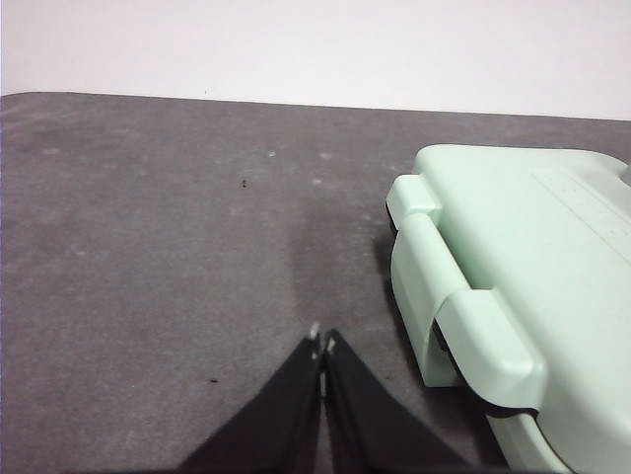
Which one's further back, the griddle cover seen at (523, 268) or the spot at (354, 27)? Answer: the spot at (354, 27)
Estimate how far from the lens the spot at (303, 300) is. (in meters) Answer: about 0.311 m
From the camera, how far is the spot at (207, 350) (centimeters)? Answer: about 26.8 cm
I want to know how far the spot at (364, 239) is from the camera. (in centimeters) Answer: about 38.5 cm
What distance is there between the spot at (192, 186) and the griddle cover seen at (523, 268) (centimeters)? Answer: about 32.3 cm
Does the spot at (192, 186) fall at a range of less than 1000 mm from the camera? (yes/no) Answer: yes
